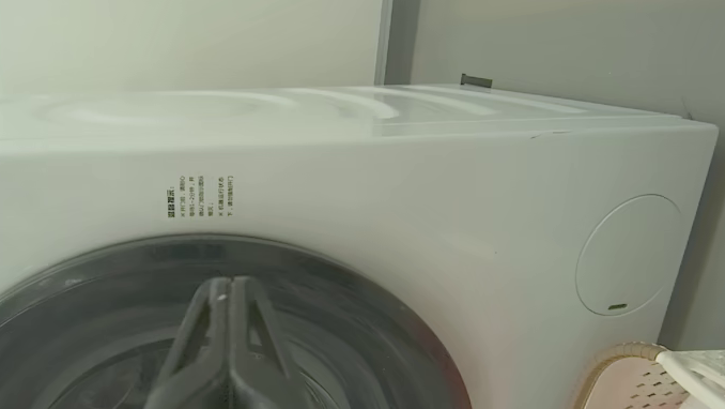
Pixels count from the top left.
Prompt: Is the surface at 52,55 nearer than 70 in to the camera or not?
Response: yep

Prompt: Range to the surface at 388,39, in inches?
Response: 43.5 in from the camera.

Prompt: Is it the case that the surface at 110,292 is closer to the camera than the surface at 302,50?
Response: yep

